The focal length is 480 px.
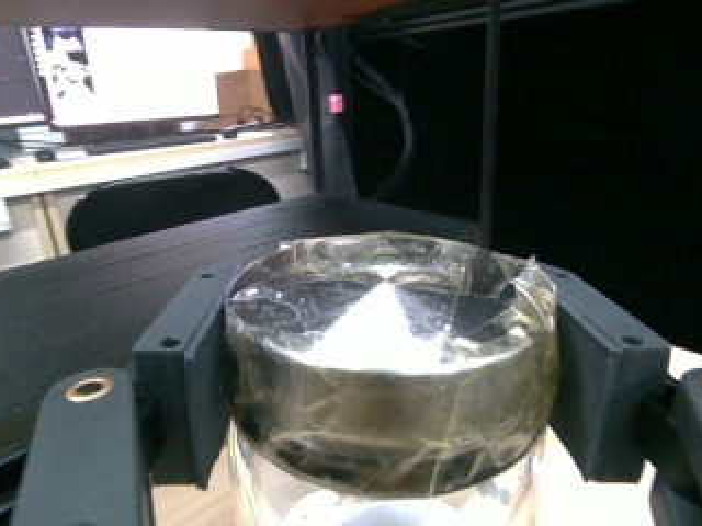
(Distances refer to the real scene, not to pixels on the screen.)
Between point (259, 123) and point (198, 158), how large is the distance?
41.3 centimetres

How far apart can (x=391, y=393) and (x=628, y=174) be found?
1226mm

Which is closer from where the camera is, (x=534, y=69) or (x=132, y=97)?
(x=534, y=69)

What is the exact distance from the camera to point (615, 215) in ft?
3.775

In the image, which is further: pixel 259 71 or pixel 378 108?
pixel 259 71

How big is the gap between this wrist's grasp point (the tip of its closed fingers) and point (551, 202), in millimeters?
1293

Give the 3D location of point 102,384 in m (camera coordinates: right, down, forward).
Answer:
(-0.037, 0.018, 0.069)

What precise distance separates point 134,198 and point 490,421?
3.111 ft

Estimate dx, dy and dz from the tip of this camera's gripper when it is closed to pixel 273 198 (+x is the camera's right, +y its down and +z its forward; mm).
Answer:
(-177, -148, 919)

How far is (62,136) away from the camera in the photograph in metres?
1.577

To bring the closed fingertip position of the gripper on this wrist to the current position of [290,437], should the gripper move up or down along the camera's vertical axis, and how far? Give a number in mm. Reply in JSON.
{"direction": "down", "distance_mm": 20}

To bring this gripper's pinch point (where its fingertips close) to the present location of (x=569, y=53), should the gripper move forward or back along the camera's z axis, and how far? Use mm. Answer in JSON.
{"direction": "forward", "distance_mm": 1010}

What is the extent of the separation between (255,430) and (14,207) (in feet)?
4.739

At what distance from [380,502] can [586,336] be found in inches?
1.68

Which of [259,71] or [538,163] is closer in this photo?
[538,163]

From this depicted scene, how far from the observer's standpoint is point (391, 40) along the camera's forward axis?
1439mm

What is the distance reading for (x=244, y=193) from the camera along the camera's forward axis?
1000mm

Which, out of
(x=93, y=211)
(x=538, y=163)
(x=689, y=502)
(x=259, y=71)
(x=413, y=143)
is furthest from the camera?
(x=259, y=71)

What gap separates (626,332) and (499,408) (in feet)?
0.084

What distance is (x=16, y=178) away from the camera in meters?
1.199

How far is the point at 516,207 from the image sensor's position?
1.375 metres

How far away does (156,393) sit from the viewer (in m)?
0.072

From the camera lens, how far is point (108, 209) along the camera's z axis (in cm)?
88.3

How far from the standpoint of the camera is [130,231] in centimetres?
92.9

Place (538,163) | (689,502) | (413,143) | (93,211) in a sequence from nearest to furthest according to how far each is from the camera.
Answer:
(689,502)
(93,211)
(538,163)
(413,143)

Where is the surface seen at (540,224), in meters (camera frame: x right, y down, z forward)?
(0.519, -0.106, 1.327)

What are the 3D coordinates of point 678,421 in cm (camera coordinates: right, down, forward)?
(4.6, 2.2, 6.8)
